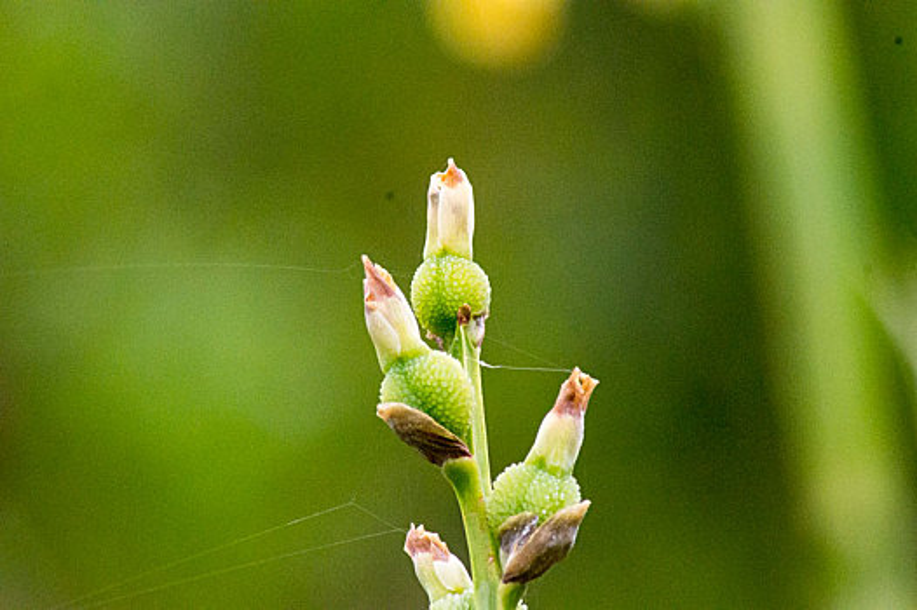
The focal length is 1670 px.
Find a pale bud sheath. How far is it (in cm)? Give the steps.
Position in the image: (389, 318)
Endpoints: (366, 257), (403, 356)
Size in pixels = sqrt((403 - 366)**2 + (356 - 257)**2) = 106 px
Real size ~ 1.3 cm
Depth = focal length * real size / size in pixels = 1670 * 1.3 / 106 = 20.5 cm
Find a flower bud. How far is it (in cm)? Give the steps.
Position in the image: (448, 257)
Endpoints: (447, 340), (452, 161)
Size in pixels = sqrt((452 - 447)**2 + (340 - 161)**2) = 179 px
Real size ~ 2.2 cm
Depth = focal length * real size / size in pixels = 1670 * 2.2 / 179 = 20.5 cm
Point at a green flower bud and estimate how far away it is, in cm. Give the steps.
Position in the image: (546, 460)
Endpoints: (497, 527), (590, 377)
Size in pixels = sqrt((590 - 497)**2 + (527 - 377)**2) = 176 px
Real size ~ 2.0 cm
Depth = focal length * real size / size in pixels = 1670 * 2.0 / 176 = 19.0 cm
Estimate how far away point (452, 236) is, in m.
0.203
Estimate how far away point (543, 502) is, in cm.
18.9
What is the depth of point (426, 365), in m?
0.195
